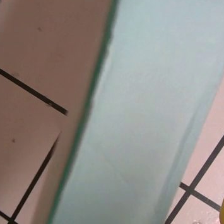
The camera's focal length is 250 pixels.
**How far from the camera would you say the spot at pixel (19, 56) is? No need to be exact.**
~19 centimetres

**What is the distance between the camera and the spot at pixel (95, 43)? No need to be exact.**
~18 centimetres

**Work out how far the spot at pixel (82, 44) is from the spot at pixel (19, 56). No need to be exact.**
~5 centimetres

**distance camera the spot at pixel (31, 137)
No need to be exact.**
~19 centimetres

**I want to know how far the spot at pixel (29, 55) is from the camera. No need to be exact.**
~19 centimetres

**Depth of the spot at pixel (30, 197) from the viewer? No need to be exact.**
~19 centimetres

